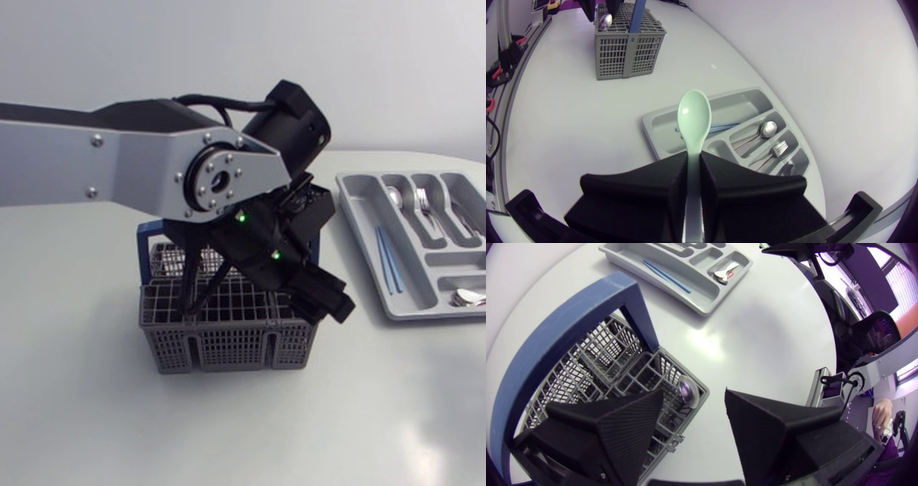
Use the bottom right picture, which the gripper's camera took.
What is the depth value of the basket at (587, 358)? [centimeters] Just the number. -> 12.5
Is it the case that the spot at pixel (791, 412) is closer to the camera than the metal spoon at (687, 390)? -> yes
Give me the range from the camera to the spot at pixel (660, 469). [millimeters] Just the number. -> 194
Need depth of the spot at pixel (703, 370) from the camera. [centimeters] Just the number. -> 26.9
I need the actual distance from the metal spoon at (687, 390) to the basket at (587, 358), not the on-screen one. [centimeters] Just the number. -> 10.4
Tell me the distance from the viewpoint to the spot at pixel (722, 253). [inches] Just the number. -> 13.8
